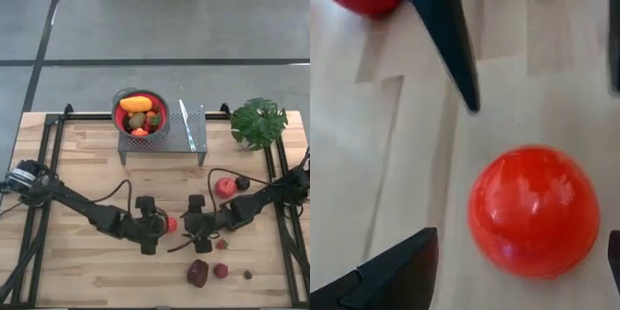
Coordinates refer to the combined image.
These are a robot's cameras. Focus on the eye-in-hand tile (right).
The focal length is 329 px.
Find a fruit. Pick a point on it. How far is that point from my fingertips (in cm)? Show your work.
Where the fingertips would meet: at (524, 242), depth ≈ 11.0 cm
Fruit: at (534, 212), depth ≈ 12.0 cm
Ahead = object depth - fingertip depth = 12.0 - 11.0 = 1.0 cm
Right of the fingertips ≈ 0.5 cm
Down from the fingertips ≈ -0.9 cm
Straight-line distance = √(ahead² + right² + down²) = √(1.0² + 0.5² + (-0.9)²) = 1.4 cm
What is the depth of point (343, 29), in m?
0.28
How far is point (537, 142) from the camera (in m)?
0.18
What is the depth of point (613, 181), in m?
0.16
